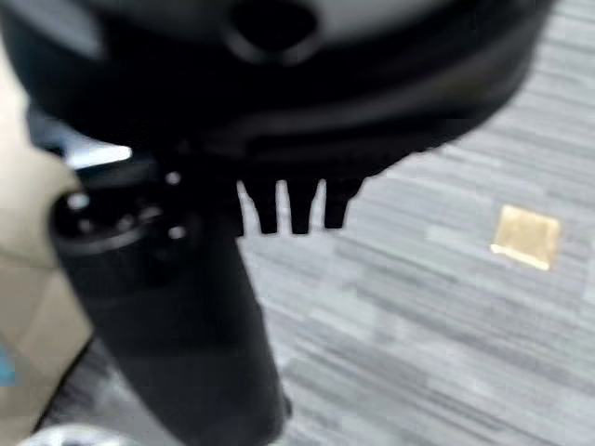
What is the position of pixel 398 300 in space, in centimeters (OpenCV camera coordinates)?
(21.5, 14.6, 59.5)

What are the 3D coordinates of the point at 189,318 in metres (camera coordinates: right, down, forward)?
(-0.032, 0.026, 0.084)

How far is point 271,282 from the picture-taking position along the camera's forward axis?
0.66 metres

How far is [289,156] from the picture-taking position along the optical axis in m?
0.06

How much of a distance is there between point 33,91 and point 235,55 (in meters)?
0.04

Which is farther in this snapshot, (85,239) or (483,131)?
(483,131)

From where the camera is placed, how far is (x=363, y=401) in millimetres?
545

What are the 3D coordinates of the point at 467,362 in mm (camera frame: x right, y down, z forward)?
(324, 250, 534)

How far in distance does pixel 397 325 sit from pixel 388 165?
58.0cm

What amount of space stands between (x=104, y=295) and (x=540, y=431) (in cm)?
70.8

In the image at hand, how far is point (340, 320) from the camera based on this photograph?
1.983 ft

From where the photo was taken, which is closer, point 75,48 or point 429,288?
point 75,48

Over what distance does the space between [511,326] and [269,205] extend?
630 mm

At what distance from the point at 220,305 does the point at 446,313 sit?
1.969 feet

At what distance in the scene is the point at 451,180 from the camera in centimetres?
66.2

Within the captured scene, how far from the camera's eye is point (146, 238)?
6.8 cm

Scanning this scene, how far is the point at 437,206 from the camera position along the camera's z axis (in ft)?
2.12

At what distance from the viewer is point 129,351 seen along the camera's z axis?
8.6cm

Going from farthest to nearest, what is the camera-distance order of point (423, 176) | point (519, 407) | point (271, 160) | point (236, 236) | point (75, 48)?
point (423, 176), point (519, 407), point (236, 236), point (271, 160), point (75, 48)

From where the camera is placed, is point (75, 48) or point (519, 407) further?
point (519, 407)

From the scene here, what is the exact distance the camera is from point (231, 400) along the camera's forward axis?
10.8 centimetres

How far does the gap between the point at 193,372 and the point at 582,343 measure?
712mm

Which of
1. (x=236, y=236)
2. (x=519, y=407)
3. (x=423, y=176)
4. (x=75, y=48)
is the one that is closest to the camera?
(x=75, y=48)
